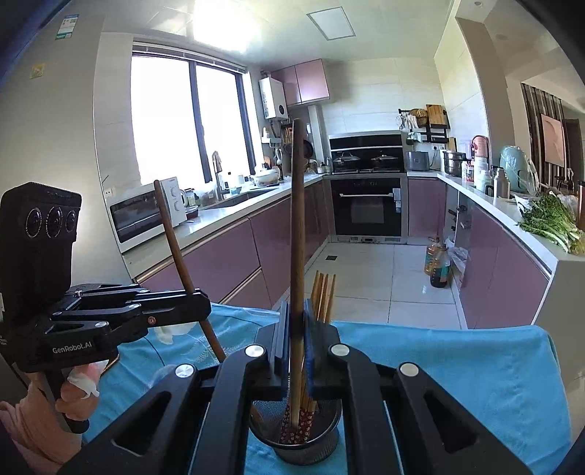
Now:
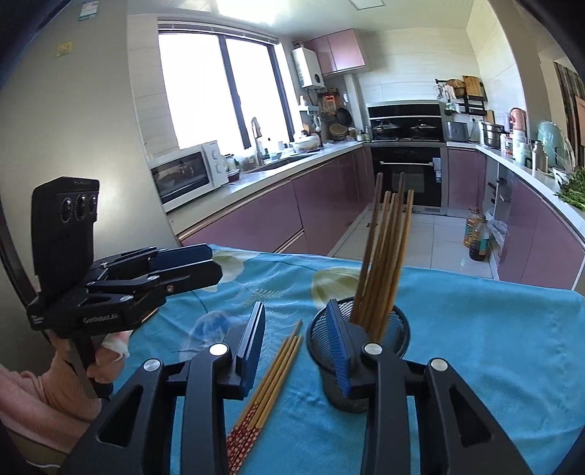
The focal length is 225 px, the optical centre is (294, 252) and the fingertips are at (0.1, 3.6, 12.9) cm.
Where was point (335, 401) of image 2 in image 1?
[283, 456]
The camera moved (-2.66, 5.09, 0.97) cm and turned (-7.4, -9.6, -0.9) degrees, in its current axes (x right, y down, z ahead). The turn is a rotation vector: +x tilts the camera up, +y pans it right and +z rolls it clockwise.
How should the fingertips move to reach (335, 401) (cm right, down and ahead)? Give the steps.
Same point in image 1: (283, 456)
Lens distortion: too large to triangulate
Estimated depth: about 19.1 cm
Right of the camera: about 4.2 cm
Down from the camera: about 15.2 cm
Offset = (right, down, depth) - fingertips = (4.2, 15.2, 19.1) - (0.1, 3.6, 12.9) = (4.1, 11.6, 6.2) cm
If I closed now, would that point be between the fingertips? no
